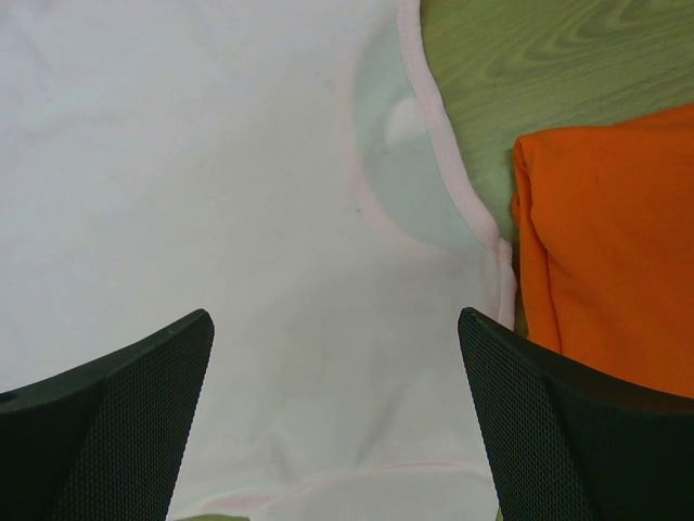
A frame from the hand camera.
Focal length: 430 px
Q1. please estimate depth for point [22, 195]
[a] 60.1 centimetres
[b] 19.8 centimetres
[c] 34.5 centimetres
A1. c

Q2. Along the viewing direction, how far away is point [308, 204]?
[a] 28.1 centimetres
[b] 39.3 centimetres
[c] 55.1 centimetres
A2. a

Q3. Please report the distance between the lens and point [223, 497].
[a] 31.5 centimetres
[b] 54.5 centimetres
A3. a

Q4. how far away is point [16, 331] from the camera in this shot
[a] 25.4 centimetres
[b] 35.7 centimetres
A4. b

Q5. Report the depth value at point [219, 305].
[a] 8.2 centimetres
[b] 30.4 centimetres
[c] 15.8 centimetres
[d] 58.5 centimetres
A5. b

Q6. i need the depth for point [598, 66]
[a] 78.6 centimetres
[b] 42.6 centimetres
[c] 23.1 centimetres
A6. c

